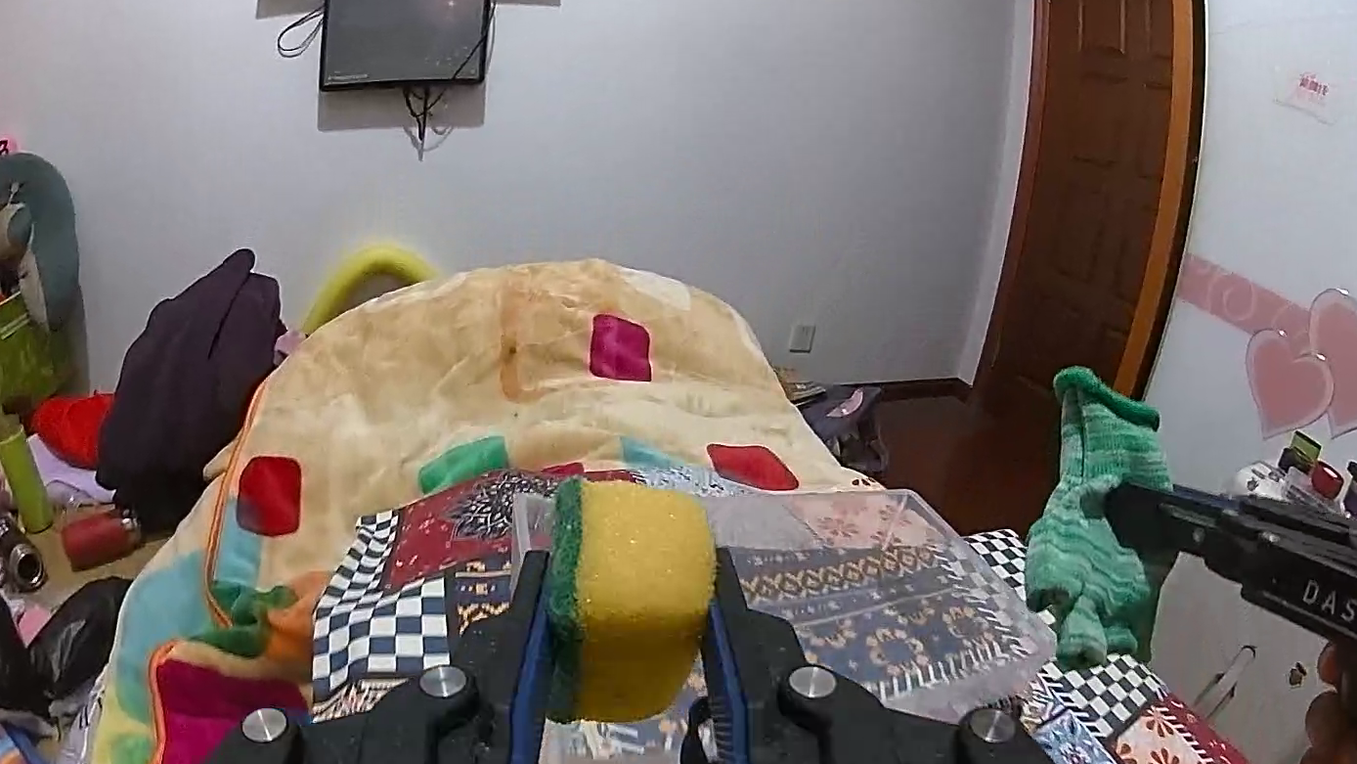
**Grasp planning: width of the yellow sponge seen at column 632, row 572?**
2.7 cm

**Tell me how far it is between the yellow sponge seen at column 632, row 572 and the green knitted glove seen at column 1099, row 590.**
15.2 cm

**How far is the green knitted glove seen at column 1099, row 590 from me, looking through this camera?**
13.9 cm

